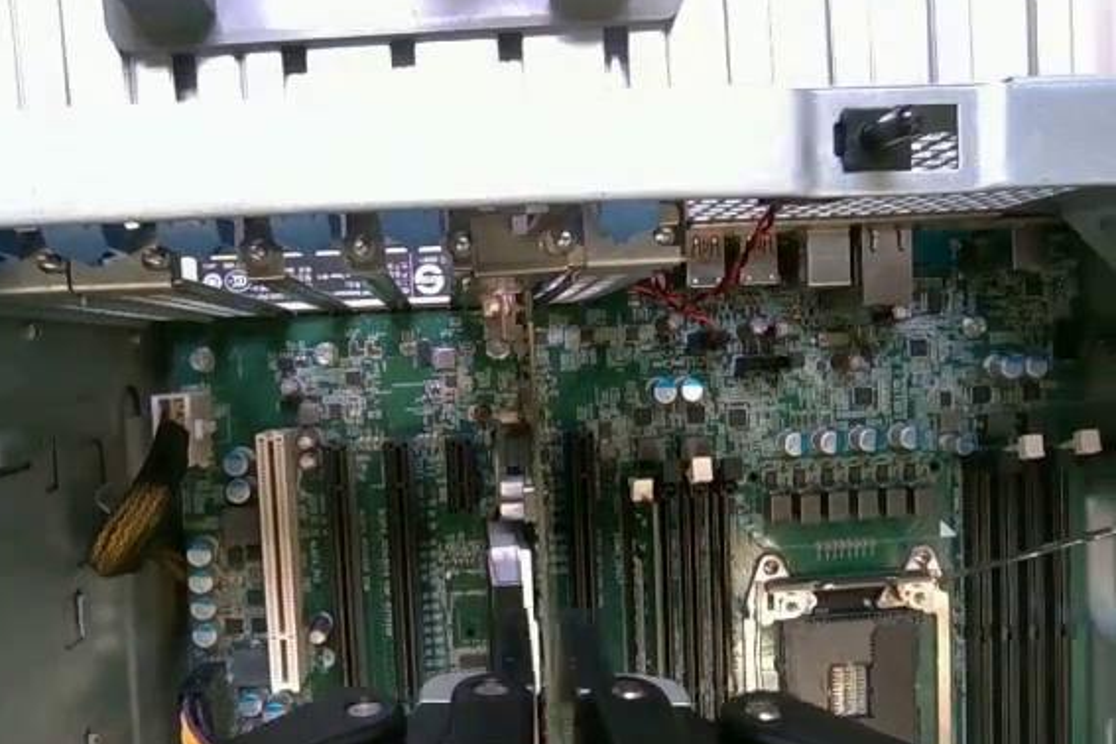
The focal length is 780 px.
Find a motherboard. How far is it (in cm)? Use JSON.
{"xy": [772, 467], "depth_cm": 27.2}
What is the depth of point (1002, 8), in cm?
29.1
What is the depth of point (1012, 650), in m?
0.28
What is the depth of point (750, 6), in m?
0.29
